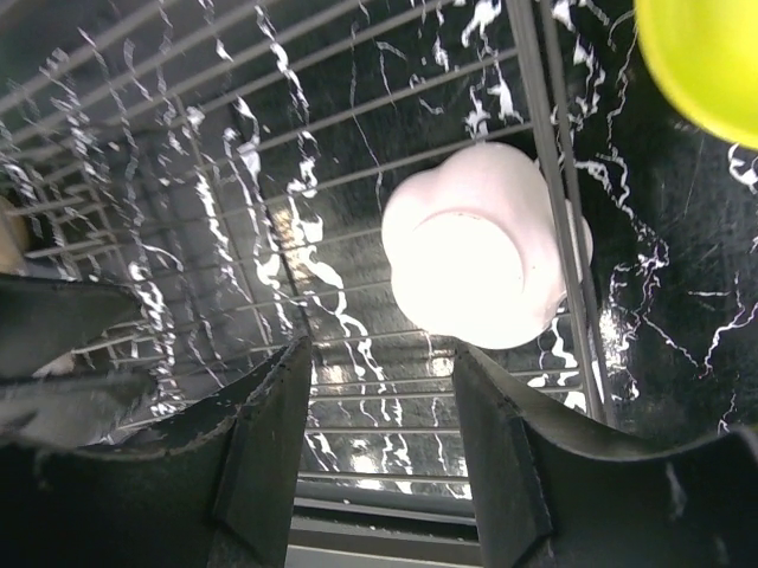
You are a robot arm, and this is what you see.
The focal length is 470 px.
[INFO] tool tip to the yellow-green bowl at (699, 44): 151 mm.
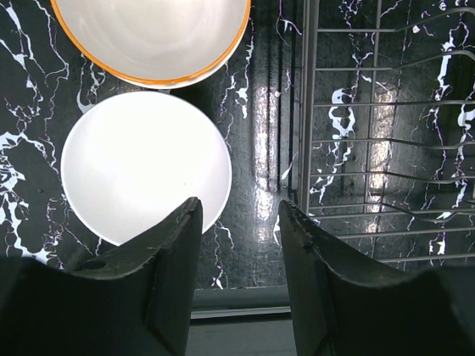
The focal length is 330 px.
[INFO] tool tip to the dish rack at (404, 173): 237 mm.
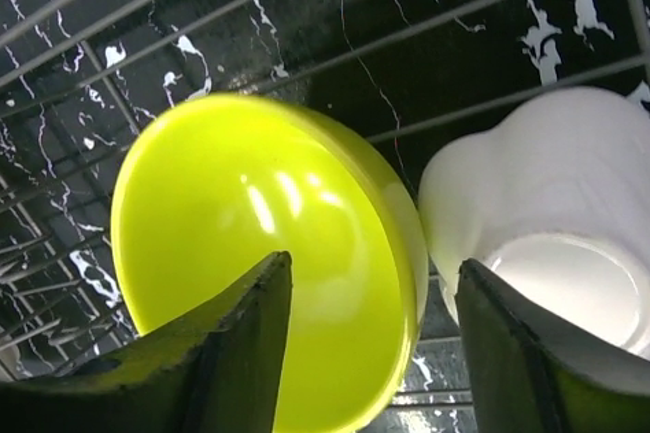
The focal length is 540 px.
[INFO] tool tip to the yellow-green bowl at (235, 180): 68 mm.
